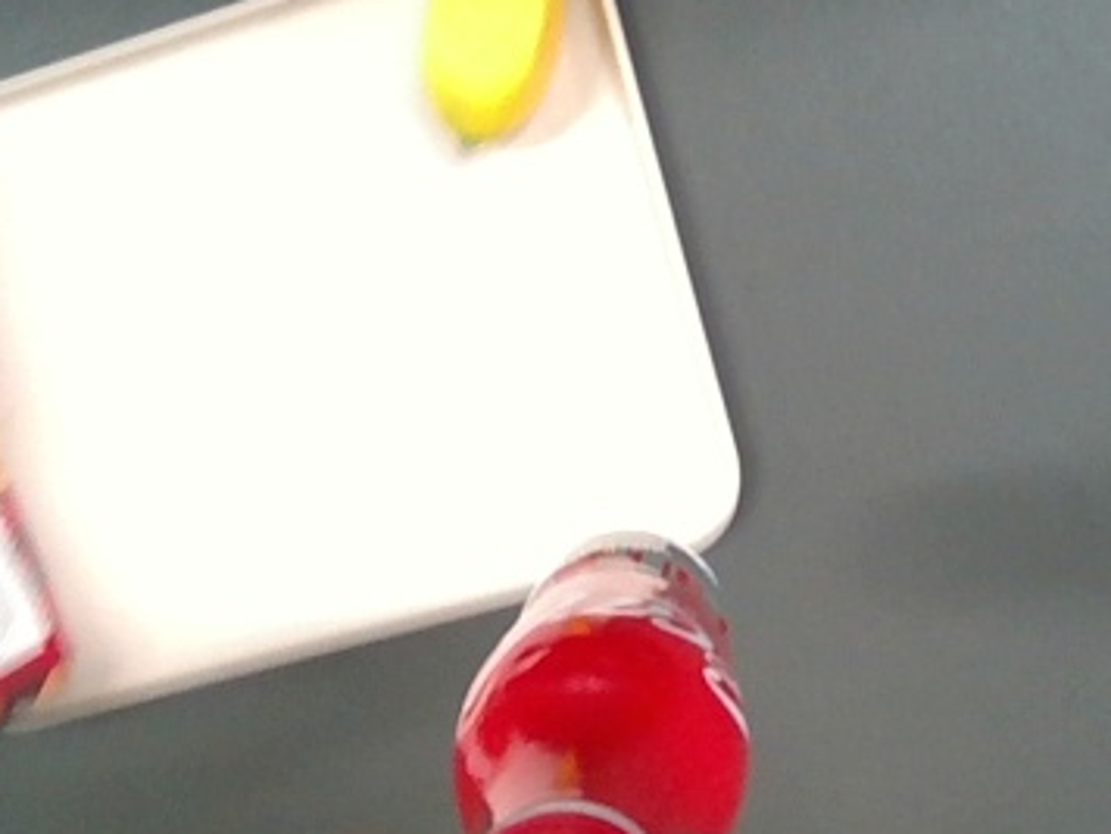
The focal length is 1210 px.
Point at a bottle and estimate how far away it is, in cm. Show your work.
Pixel: (600, 751)
Opposite edges: (459, 803), (734, 816)
Apparent span = sqrt((734 - 459)**2 + (816 - 803)**2) = 275 px
True span ~ 4.0 cm
Depth = focal length * true span / apparent span = 1210 * 4.0 / 275 = 17.6 cm
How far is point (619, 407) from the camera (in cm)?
49.9
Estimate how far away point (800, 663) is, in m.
0.520
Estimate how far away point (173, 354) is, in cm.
50.3
